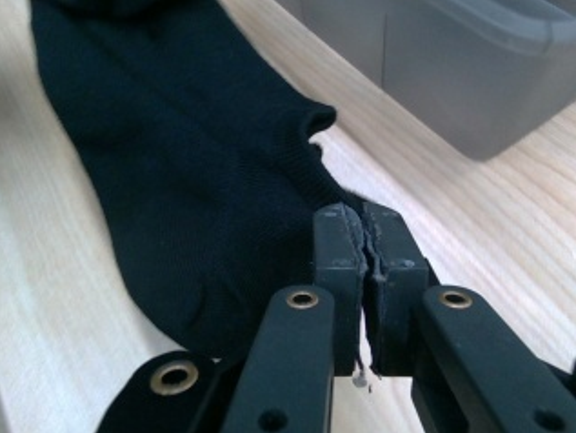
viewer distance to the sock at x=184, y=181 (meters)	0.19
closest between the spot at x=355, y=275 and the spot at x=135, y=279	spot at x=355, y=275
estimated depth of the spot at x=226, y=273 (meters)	0.16
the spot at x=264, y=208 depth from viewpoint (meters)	0.17
